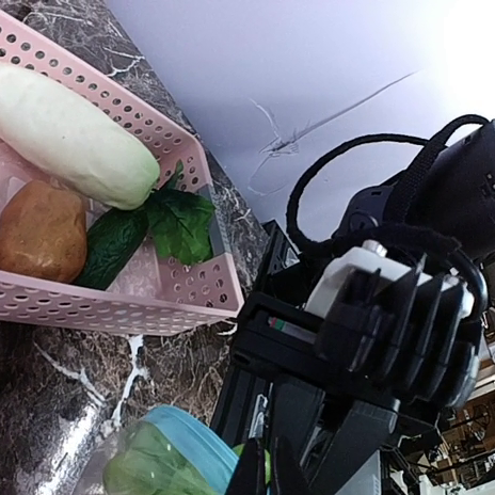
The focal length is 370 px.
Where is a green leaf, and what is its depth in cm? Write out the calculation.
Position in the image: (179, 216)
Opposite edges: (178, 259), (180, 191)
Apparent size = sqrt((180 - 178)**2 + (259 - 191)**2) = 68 px
Physical size ~ 6.3 cm
Distance from the camera = focal length * physical size / apparent size = 370 * 6.3 / 68 = 34.3 cm
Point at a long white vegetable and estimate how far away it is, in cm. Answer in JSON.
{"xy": [53, 127], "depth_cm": 22.7}
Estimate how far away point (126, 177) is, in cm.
27.2
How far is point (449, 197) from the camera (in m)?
0.151
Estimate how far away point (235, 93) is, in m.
0.636
